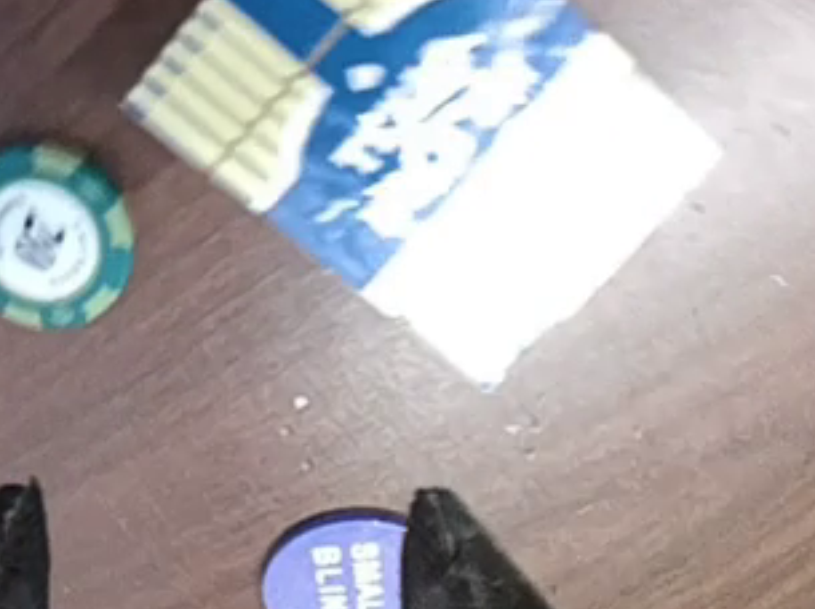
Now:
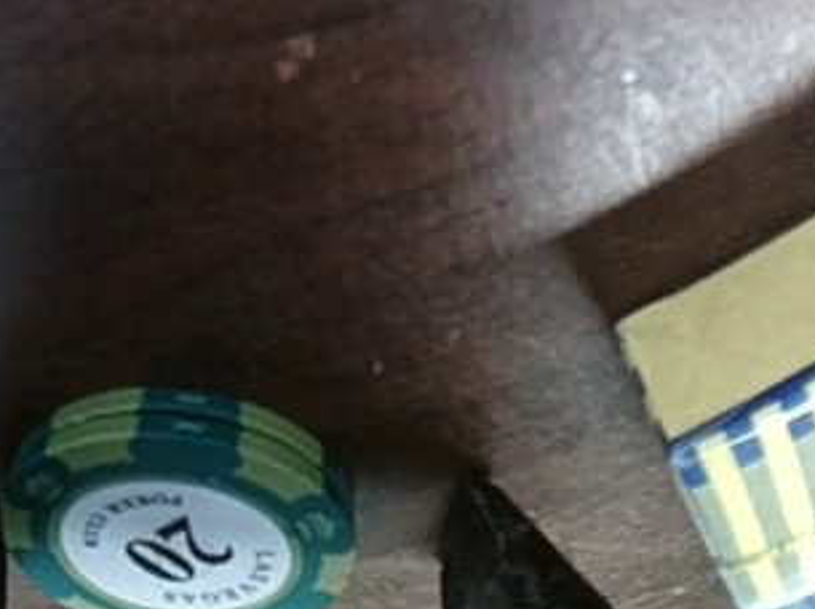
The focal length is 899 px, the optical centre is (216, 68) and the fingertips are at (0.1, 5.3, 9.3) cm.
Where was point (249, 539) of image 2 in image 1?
[65, 215]
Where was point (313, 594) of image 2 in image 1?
[115, 251]
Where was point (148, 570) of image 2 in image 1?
[31, 265]
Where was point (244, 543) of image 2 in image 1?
[65, 220]
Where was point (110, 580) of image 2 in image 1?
[18, 282]
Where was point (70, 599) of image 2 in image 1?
[5, 309]
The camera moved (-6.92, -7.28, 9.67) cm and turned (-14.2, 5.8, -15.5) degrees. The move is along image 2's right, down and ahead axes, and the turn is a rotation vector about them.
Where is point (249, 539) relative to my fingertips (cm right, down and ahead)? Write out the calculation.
Same point in image 1: (65, 215)
Lens distortion: large, but it mostly cancels out here
Without the rotation = (65, 215) rotated by (14.2, -5.8, 15.5) degrees = (-34, -65)
Parallax in y = -65 - 539 = -604 px
Pixels from centre = -65 - 68 = -133 px
Depth = (focal length × move down - pixels from centre × move ahead) / parallax = (899 × (-7.28) - (-133) × 9.67) / (-604) = (-6544.72 - (-1286.11)) / (-604) = -5258.61 / (-604) = 8.7 cm
Right of the camera ≈ 0.4 cm
Down from the camera ≈ 5.0 cm
Offset = (right, down, depth) - fingertips = (0.4, 5.0, 8.7) - (0.1, 5.3, 9.3) = (0.3, -0.3, -0.6) cm
Would the fingertips close on that exact spot? yes
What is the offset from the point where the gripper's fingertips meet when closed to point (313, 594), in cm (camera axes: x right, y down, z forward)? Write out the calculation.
Same point in image 1: (115, 251)
Lens distortion: too large to triangulate
Depth ≈ 8.8 cm
Right of the camera ≈ 1.1 cm
Down from the camera ≈ 5.9 cm
Offset = (right, down, depth) - fingertips = (1.1, 5.9, 8.8) - (0.1, 5.3, 9.3) = (1.0, 0.6, -0.5) cm
Would the fingertips close on that exact spot? yes
